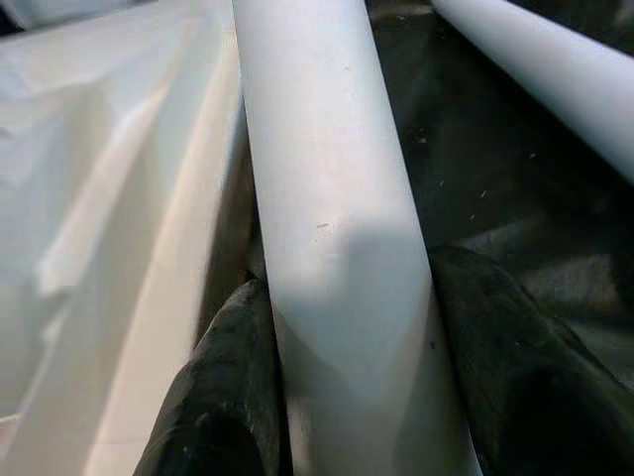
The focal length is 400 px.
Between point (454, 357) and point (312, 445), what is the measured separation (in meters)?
0.030

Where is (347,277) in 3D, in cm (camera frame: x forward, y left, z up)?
(7.9, -0.6, -0.9)

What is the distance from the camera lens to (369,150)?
9.0 centimetres

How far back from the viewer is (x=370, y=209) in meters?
0.084

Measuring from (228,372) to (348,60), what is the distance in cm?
7.7

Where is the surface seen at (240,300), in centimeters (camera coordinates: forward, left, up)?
(8.2, 1.6, -1.4)

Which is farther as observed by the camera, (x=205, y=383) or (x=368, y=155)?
(x=368, y=155)

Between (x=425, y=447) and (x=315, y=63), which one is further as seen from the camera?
(x=315, y=63)

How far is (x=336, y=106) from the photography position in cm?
9.2

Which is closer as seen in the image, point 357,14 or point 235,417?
point 235,417

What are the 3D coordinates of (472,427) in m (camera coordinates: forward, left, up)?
(0.067, -0.026, -0.032)

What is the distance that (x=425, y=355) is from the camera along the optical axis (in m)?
0.076

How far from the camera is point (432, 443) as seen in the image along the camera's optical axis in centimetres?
7.0

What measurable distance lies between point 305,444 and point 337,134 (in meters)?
0.063

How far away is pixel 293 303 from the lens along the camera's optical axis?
7.9 cm

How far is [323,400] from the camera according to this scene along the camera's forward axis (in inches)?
2.90

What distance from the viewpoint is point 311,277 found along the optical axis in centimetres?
8.0

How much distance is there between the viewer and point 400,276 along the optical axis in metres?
0.080

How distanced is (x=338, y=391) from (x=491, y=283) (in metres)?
0.033

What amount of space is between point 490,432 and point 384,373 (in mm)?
19
